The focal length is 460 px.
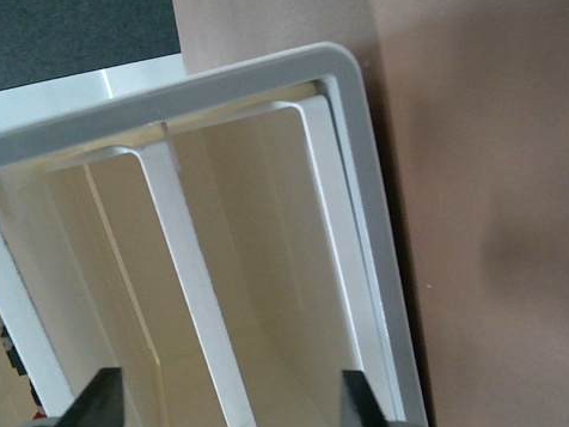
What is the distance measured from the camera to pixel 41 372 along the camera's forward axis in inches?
6.82

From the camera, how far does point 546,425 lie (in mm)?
156

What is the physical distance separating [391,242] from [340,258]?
24 millimetres

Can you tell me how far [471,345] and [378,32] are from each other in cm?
12.8

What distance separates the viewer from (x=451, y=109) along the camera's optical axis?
159 mm

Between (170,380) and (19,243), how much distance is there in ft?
1.267

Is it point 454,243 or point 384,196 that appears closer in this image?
point 454,243

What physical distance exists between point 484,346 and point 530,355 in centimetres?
2.2

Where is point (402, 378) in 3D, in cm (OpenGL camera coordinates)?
(5.6, -7.8, -22.0)

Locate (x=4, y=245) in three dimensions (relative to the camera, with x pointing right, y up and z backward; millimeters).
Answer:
(-102, -12, -162)

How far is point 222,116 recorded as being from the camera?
0.618ft

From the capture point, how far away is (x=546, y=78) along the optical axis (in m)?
0.123

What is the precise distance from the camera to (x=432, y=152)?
0.175 m

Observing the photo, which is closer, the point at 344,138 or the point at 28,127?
the point at 28,127

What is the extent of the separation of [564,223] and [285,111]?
11.8 centimetres

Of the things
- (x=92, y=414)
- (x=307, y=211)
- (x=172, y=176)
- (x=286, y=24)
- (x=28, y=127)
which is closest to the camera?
(x=92, y=414)

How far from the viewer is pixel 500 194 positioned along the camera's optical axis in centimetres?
14.8

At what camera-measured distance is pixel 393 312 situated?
21.2cm

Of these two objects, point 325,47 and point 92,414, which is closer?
point 92,414

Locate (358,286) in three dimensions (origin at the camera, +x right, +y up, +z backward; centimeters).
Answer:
(3.3, -3.3, -21.1)

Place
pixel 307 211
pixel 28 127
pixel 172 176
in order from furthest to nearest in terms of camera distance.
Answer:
pixel 307 211 → pixel 172 176 → pixel 28 127

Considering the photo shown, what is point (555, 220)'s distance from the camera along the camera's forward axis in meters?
0.132
